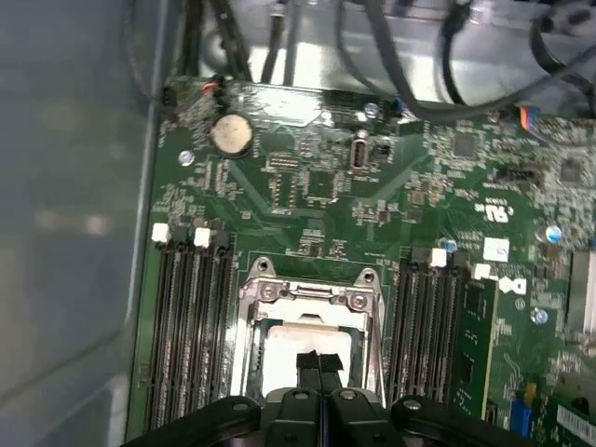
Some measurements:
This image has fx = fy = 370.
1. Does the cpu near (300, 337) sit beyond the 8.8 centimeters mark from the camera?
Yes.
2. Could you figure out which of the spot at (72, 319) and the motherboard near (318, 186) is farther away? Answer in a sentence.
I'd go with the motherboard near (318, 186).
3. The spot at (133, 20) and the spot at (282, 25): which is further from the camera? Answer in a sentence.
That's the spot at (282, 25).
